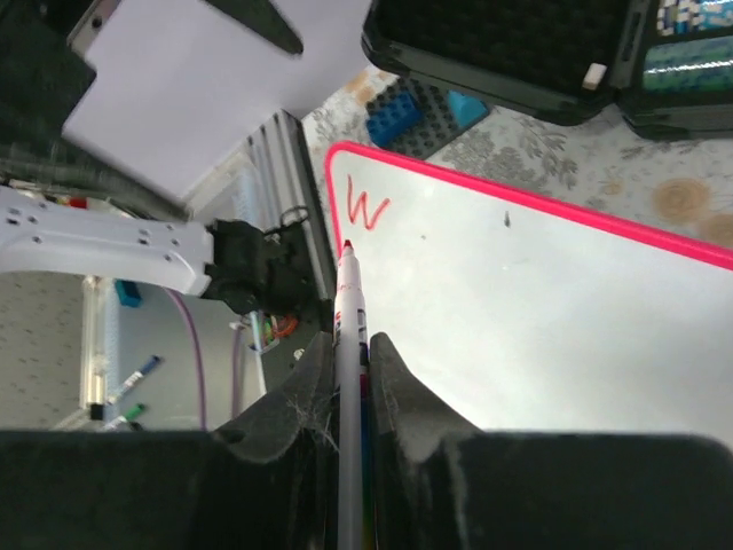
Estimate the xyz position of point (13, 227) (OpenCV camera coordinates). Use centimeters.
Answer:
(-28.6, -3.8, 39.1)

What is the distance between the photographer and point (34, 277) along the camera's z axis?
224.5 centimetres

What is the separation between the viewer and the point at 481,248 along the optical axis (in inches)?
9.99

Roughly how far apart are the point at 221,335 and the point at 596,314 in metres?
0.572

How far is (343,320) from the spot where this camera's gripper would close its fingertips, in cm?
0.7

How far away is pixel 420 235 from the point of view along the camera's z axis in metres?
0.285

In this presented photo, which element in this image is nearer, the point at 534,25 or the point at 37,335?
the point at 534,25

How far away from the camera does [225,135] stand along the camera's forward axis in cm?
78.8

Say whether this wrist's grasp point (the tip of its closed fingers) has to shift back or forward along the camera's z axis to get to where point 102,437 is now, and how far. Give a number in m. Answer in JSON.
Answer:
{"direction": "back", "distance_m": 0.118}

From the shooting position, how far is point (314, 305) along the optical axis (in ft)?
1.984

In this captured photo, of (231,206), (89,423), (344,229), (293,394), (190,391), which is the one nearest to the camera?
(293,394)

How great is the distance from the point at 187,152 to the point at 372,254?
0.582 meters

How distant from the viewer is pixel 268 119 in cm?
78.0

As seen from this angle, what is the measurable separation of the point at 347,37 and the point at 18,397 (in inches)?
81.37

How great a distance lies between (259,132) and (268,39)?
59.8 cm

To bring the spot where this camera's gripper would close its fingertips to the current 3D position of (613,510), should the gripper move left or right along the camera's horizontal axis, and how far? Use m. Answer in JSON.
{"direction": "right", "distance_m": 0.019}

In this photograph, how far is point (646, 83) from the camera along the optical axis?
1.261 ft

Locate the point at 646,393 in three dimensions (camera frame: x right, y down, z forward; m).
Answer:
(0.123, 0.052, 0.219)

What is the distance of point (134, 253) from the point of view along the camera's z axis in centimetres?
44.5

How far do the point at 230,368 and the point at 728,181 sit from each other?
0.578m

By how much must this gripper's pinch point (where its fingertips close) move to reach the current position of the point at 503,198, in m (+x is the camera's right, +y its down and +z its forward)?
(0.067, -0.055, 0.082)

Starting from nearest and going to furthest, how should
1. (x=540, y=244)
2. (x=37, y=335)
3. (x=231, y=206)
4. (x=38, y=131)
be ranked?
(x=38, y=131) < (x=540, y=244) < (x=231, y=206) < (x=37, y=335)

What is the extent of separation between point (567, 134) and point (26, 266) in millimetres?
496

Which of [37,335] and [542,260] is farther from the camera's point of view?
[37,335]

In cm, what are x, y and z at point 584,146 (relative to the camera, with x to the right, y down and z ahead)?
(20.1, -11.9, 46.2)

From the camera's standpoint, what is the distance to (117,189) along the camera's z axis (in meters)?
0.192

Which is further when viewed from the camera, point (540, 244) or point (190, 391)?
point (190, 391)
